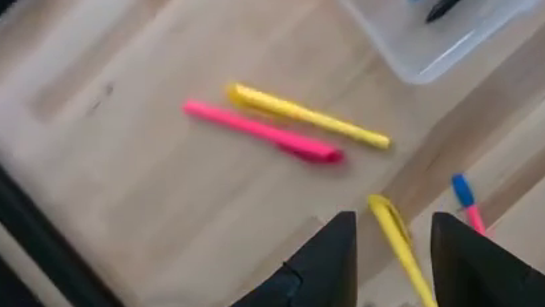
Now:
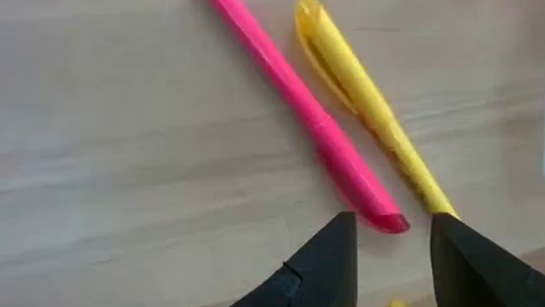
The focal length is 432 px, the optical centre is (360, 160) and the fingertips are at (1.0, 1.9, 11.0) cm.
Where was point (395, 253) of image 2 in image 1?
[351, 172]
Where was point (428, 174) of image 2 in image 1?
[342, 123]
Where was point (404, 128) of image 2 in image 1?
[313, 109]
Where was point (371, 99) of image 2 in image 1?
[286, 109]
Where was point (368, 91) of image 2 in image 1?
[283, 107]
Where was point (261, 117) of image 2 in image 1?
[247, 148]
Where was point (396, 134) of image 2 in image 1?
[308, 115]
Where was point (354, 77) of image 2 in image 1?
[272, 105]
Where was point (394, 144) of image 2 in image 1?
[310, 120]
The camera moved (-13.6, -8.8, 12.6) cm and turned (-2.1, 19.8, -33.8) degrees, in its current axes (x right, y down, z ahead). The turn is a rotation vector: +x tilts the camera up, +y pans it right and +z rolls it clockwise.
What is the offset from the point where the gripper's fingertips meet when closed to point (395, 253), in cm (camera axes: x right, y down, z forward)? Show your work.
Same point in image 1: (351, 172)
Lens distortion: small
With the camera's turn undone = (351, 172) rotated by (2.1, -19.8, 33.8) degrees = (202, 104)
Shift in x = 202 - 395 = -193 px
Pixels from centre = 202 - 360 = -158 px
Depth = (focal length · move right - pixels from centre · move ahead) / shift = (432 · (-13.6) - (-158) · 12.6) / (-193) = (-5875.2 - (-1990.8)) / (-193) = -3884.4 / (-193) = 20.1 cm
Right of the camera = (x - centre x) · depth / focal length = (395 - 360) · 20.1 / 432 = 1.6 cm
Down from the camera = (y - centre y) · depth / focal length = (253 - 160) · 20.1 / 432 = 4.3 cm
From the fingertips = (right, down, depth) - fingertips = (1.6, 4.3, 20.1) - (1.0, 1.9, 11.0) = (0.6, 2.4, 9.1) cm
Between the fingers? no
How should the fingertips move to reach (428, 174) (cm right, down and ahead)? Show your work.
Same point in image 1: (342, 123)
Lens distortion: small
With the camera's turn undone = (342, 123) rotated by (2.1, -19.8, 33.8) degrees = (224, 56)
Shift in x = 224 - 428 = -204 px
Pixels from centre = 224 - 360 = -136 px
Depth = (focal length · move right - pixels from centre · move ahead) / shift = (432 · (-13.6) - (-136) · 12.6) / (-204) = (-5875.2 - (-1713.6)) / (-204) = -4161.6 / (-204) = 20.4 cm
Right of the camera = (x - centre x) · depth / focal length = (428 - 360) · 20.4 / 432 = 3.2 cm
Down from the camera = (y - centre y) · depth / focal length = (174 - 160) · 20.4 / 432 = 0.7 cm
From the fingertips = (right, down, depth) - fingertips = (3.2, 0.7, 20.4) - (1.0, 1.9, 11.0) = (2.2, -1.2, 9.4) cm
Between the fingers? no
